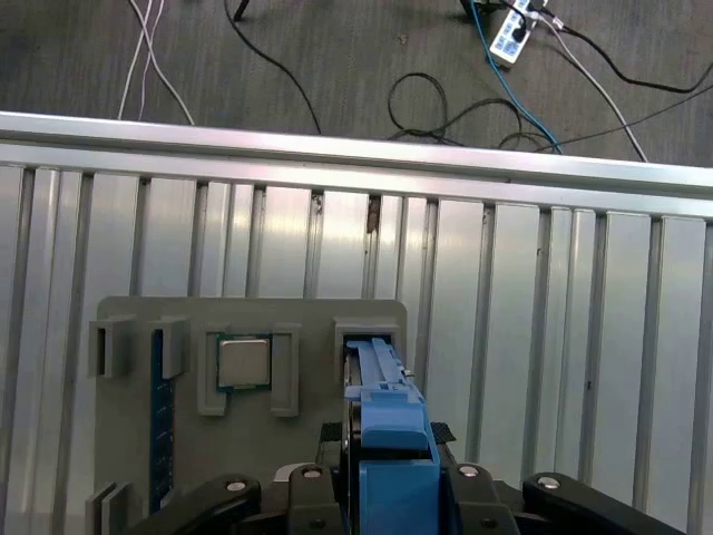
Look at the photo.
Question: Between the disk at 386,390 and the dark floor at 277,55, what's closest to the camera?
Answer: the disk

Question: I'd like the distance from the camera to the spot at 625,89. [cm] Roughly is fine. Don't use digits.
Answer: one hundred eighteen centimetres

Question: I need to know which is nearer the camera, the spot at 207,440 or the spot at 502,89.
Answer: the spot at 207,440

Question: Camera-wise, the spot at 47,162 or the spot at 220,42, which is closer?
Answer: the spot at 47,162

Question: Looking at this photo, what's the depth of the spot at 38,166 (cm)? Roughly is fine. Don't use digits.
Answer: thirty centimetres

